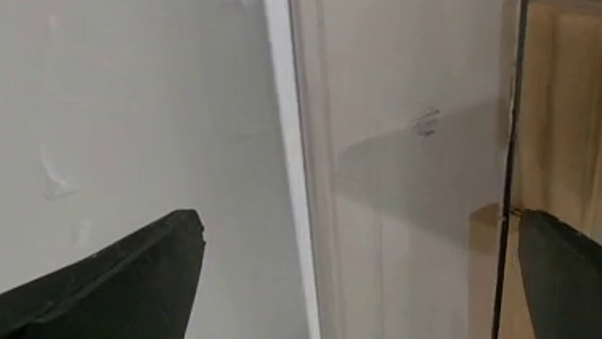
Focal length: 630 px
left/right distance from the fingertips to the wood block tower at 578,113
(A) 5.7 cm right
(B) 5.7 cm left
A

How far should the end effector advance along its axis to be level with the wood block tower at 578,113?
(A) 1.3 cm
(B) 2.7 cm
B

